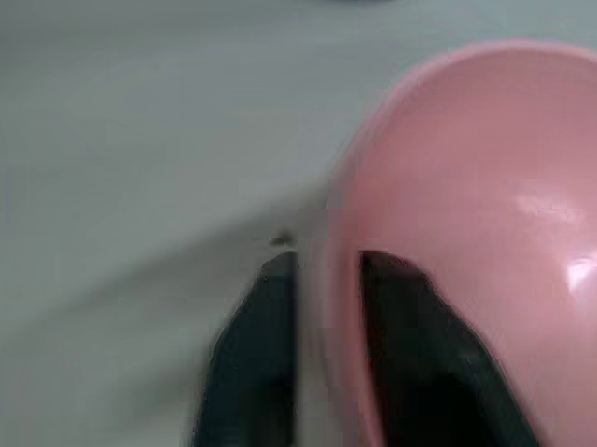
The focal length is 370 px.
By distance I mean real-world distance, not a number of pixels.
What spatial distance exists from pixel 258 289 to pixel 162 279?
6.8cm

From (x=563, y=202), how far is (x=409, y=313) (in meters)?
0.10

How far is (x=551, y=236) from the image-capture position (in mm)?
132

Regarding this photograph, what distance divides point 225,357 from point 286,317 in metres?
0.01

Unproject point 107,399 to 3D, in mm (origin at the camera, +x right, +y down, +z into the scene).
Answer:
(-55, 53, 108)

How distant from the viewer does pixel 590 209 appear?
13.2 cm

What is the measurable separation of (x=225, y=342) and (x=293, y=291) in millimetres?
17

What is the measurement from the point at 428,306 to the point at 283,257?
3.6 cm

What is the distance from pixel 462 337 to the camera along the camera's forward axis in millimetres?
65

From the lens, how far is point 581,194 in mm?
131

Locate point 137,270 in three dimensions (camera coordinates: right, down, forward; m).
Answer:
(-0.056, 0.017, 0.132)

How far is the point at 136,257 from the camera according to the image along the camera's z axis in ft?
0.44

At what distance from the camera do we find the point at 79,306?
0.405 feet

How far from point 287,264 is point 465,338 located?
0.128 ft

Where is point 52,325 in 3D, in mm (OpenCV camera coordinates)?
(-79, 34, 119)

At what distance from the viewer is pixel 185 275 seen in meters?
0.13

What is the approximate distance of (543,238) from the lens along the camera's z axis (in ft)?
0.43

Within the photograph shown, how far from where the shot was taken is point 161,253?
0.14 metres
